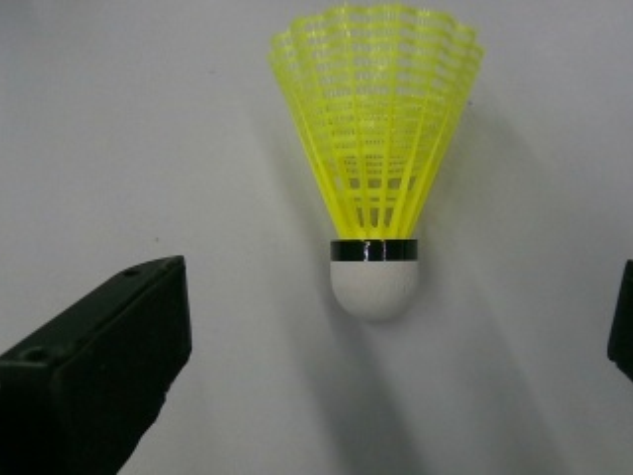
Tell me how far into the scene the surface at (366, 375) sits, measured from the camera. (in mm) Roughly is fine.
134

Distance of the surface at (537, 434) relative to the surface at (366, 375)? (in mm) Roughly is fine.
52

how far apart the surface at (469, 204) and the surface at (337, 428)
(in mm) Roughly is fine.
85

